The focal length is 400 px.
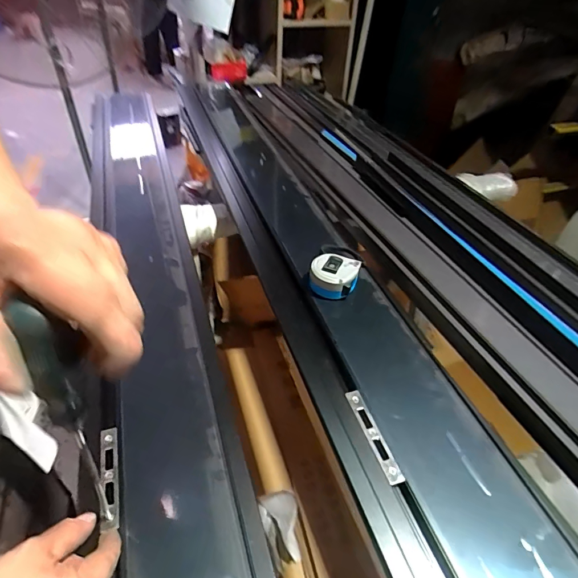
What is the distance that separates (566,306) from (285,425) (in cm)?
89.2

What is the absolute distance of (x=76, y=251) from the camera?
18.7cm

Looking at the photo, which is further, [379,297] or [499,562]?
[379,297]

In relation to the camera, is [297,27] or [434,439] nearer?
[434,439]

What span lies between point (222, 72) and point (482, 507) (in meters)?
1.56

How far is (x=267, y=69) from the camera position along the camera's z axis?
61.10 inches

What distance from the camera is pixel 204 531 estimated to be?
1.297 ft

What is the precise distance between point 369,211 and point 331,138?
0.35m

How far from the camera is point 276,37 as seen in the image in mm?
1476

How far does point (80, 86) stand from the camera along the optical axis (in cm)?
173.9

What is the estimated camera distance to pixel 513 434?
1.632 feet

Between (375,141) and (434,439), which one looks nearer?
(434,439)

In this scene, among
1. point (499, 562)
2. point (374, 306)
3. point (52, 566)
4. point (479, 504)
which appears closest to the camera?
point (52, 566)

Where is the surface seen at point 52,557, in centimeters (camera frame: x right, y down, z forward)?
(-18.2, 20.6, 30.5)

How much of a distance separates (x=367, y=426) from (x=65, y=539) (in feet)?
0.96

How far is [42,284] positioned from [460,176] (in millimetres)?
1021

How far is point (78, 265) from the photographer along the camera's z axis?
18.6 centimetres

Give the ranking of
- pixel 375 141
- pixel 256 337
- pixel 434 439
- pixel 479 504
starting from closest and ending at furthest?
pixel 479 504 → pixel 434 439 → pixel 375 141 → pixel 256 337

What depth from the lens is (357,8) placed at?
1408mm

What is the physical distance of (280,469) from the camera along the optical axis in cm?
117.7

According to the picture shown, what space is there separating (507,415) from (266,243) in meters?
0.44

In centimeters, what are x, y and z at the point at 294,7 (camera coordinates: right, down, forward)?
(1.9, -101.1, 142.6)

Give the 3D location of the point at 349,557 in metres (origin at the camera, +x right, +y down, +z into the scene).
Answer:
(0.154, 0.680, 1.006)
